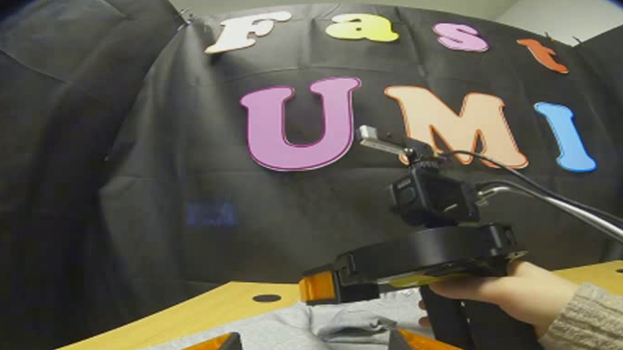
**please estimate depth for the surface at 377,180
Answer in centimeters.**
Around 64.3 centimeters

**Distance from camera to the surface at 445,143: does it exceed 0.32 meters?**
Yes

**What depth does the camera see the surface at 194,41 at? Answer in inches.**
Around 30.9 inches

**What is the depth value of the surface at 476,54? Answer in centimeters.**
Around 72.6 centimeters

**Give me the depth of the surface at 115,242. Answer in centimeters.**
Around 61.2 centimeters

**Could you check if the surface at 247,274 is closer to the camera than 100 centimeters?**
Yes

